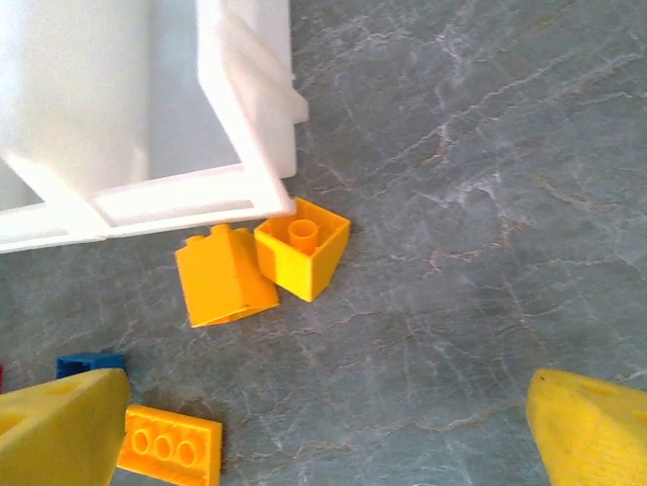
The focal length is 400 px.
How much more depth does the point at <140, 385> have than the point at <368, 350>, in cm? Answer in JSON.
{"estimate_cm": 5.2}
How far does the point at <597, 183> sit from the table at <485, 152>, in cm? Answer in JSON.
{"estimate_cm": 4.4}
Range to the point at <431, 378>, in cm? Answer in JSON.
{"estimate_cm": 17.2}
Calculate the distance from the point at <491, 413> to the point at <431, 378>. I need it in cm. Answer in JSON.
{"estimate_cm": 2.7}
